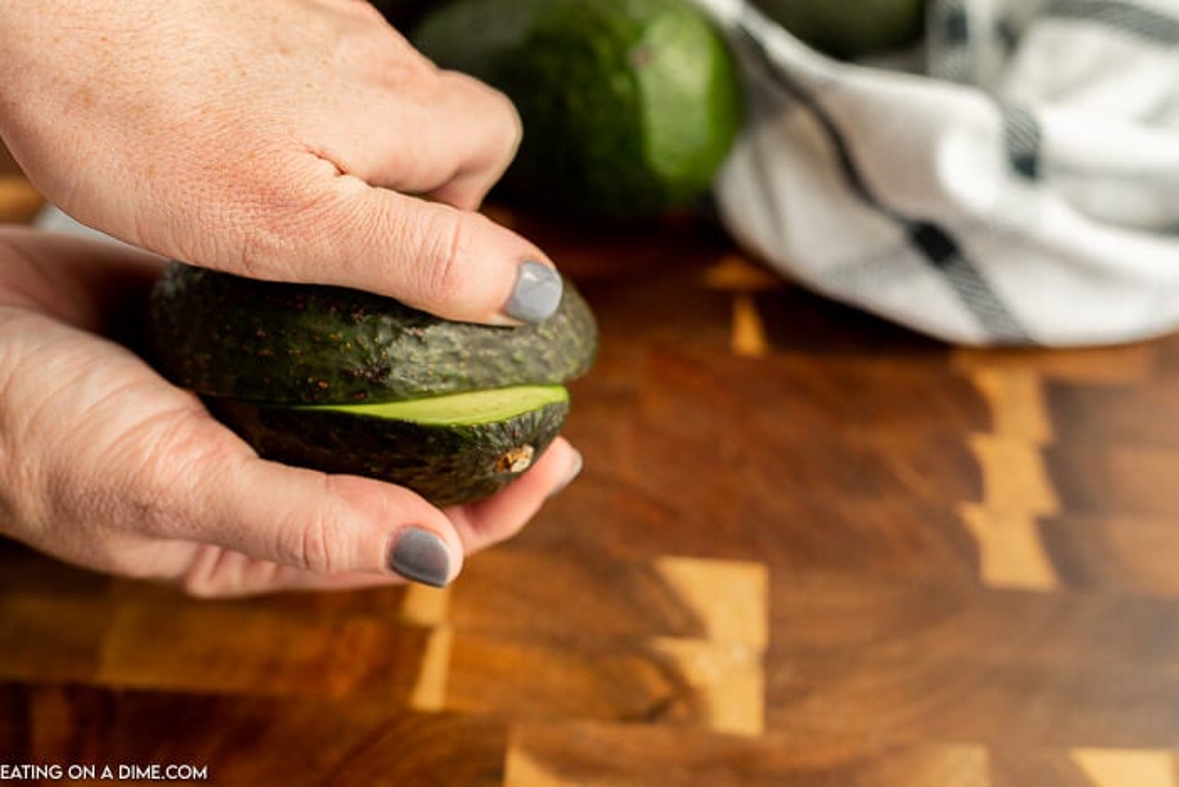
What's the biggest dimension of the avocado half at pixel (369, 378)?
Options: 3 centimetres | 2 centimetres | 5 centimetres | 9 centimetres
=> 9 centimetres
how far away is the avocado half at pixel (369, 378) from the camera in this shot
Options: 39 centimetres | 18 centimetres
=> 39 centimetres
